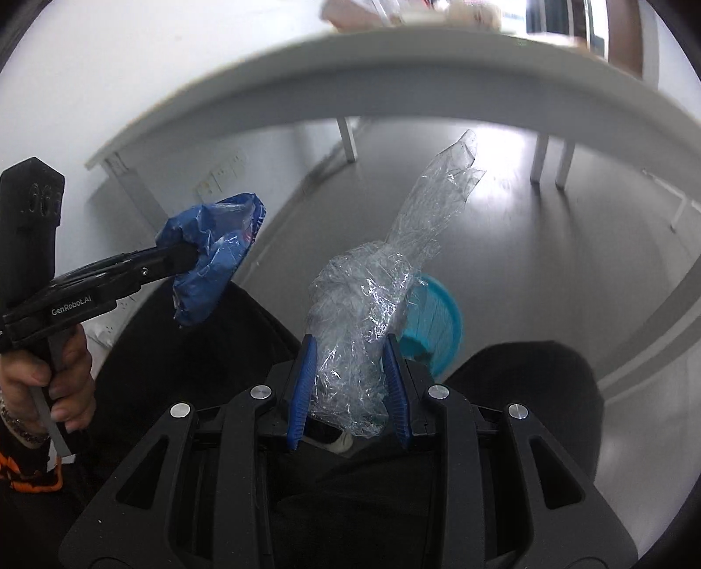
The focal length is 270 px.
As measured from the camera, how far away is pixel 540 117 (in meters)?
0.110

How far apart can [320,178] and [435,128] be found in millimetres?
929

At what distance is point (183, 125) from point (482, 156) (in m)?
1.526

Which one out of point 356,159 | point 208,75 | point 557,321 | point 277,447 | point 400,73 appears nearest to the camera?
point 277,447

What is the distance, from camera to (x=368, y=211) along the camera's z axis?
114.3 centimetres

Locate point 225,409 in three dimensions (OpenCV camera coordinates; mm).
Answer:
(-38, 38, 70)

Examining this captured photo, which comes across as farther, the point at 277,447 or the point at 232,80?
the point at 232,80

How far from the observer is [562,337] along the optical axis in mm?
639

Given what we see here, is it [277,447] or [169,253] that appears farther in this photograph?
[169,253]

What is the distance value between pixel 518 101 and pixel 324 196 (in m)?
1.237

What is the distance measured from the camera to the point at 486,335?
0.717 m

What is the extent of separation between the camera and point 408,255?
124 millimetres

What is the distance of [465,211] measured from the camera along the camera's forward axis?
103.4 cm

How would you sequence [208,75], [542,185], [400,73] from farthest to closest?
[542,185], [208,75], [400,73]

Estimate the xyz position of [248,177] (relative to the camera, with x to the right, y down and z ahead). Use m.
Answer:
(-0.394, -0.411, 0.930)

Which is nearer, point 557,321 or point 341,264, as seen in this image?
point 341,264

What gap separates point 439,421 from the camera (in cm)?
6.8

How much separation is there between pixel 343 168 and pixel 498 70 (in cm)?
142.5

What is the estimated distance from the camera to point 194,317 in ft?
0.557

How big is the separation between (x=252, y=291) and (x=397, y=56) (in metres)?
0.985

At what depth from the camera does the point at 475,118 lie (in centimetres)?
13.6

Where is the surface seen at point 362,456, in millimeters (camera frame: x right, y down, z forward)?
(11, 156, 208)

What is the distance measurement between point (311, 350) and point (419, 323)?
626 millimetres
